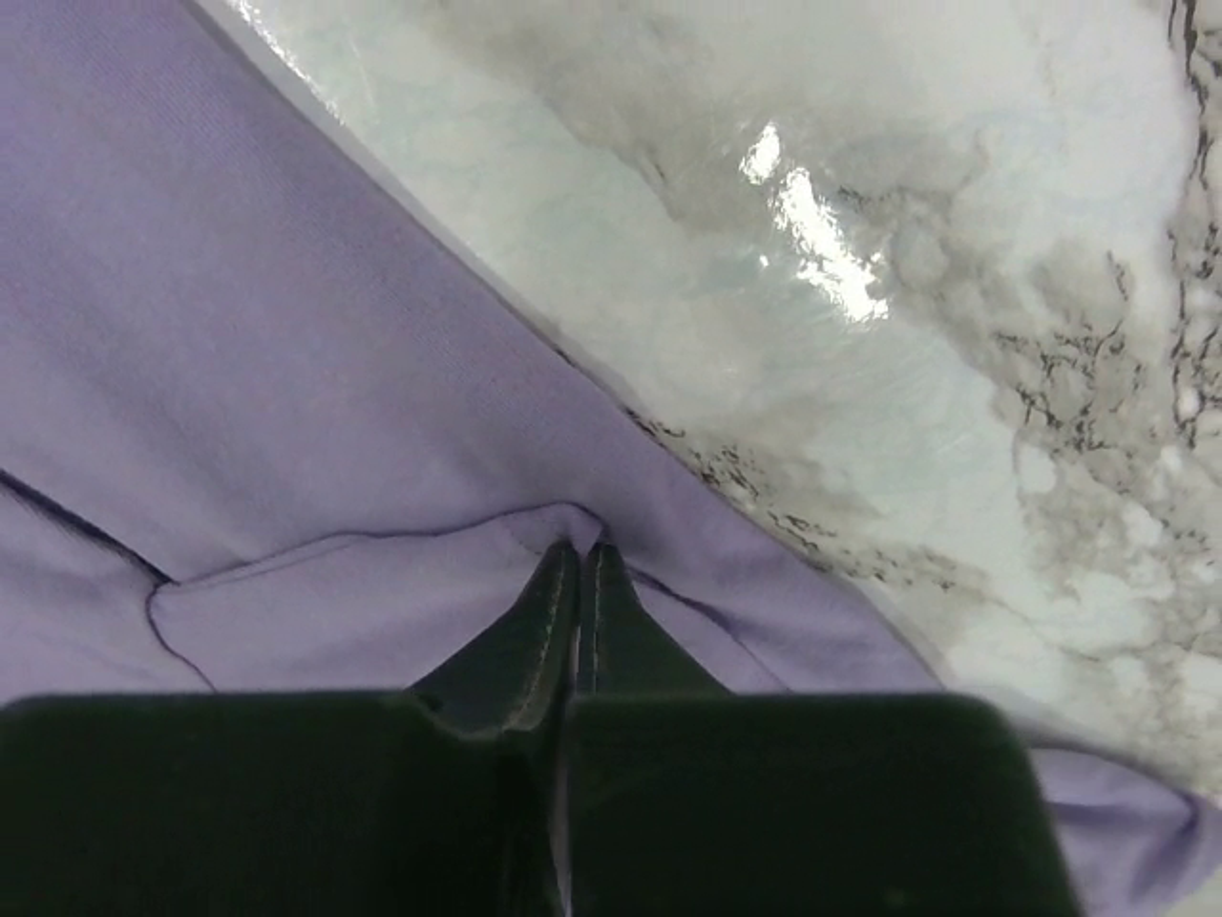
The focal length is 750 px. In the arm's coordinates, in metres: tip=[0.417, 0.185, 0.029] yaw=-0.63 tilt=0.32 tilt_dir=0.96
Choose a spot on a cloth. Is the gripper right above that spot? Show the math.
Cloth: pixel (260, 381)
Spot straight below the gripper: (587, 537)
Error right in the picture ≈ -0.058 m
Error up in the picture ≈ 0.037 m
Picture right, in the arm's axes = (cos(yaw), sin(yaw)) = (cos(-0.63), sin(-0.63)) = (0.808, -0.589)
Picture up, in the arm's axes = (-sin(yaw), cos(yaw)) = (0.589, 0.808)
Move = error right × picture right + error up × picture up = -0.058 × (0.808, -0.589) + 0.037 × (0.589, 0.808) = (-0.025, 0.064) m
New position = tip + move = (0.417, 0.185) + (-0.025, 0.064) = (0.392, 0.249) m
Distance to move = √((-0.025)² + 0.064²) = 0.069 m
Lined up (within 0.02 m)? 0.069 ≥ 0.02, so no
